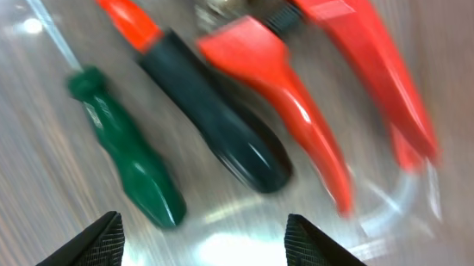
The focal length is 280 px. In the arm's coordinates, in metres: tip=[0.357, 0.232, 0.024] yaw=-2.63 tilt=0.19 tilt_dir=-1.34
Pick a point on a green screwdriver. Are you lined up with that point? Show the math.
Green screwdriver: pixel (151, 190)
Spot straight below the gripper: (199, 180)
Offset right in the image ~ -0.019 m
Offset up in the image ~ 0.003 m
Image right, in the arm's axes = (cos(yaw), sin(yaw)) = (cos(-2.63), sin(-2.63)) = (-0.872, -0.490)
Image up, in the arm's axes = (-sin(yaw), cos(yaw)) = (0.490, -0.872)
Move = offset right * image right + offset up * image up = -0.019 * (-0.872, -0.490) + 0.003 * (0.490, -0.872) = (0.018, 0.007) m
New position = tip + move = (0.357, 0.232) + (0.018, 0.007) = (0.375, 0.239) m
Length of the move = sqrt(0.018**2 + 0.007**2) = 0.019 m
Lined up (within 0.02 m)? 0.019 < 0.02, so yes
